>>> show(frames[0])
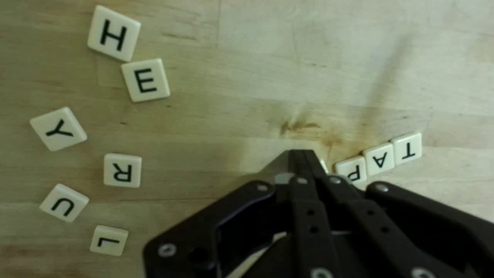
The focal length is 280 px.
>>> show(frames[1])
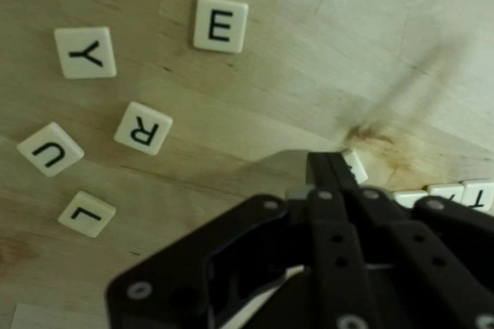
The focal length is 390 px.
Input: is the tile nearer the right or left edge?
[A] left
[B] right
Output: [A]
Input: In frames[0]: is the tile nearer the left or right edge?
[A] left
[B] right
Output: [A]
